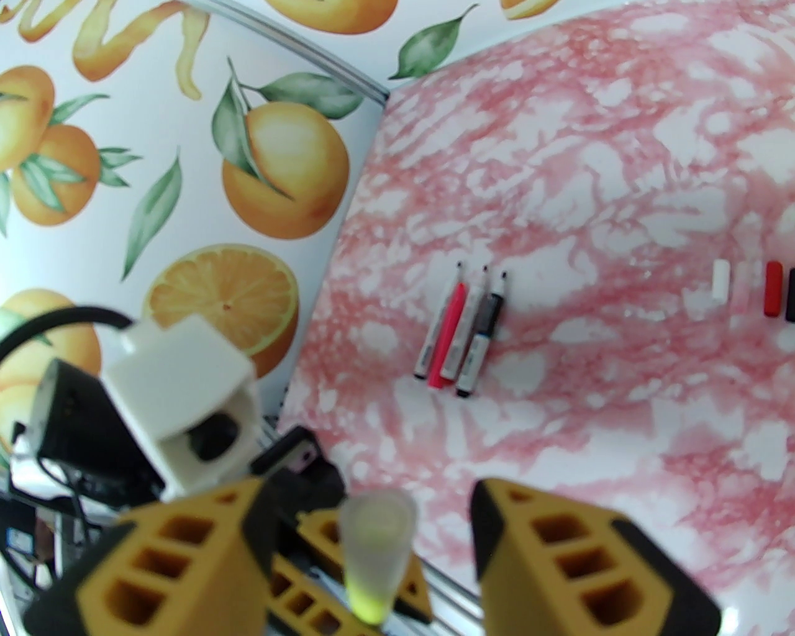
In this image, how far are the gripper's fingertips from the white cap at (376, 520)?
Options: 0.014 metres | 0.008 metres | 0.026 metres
0.026 metres
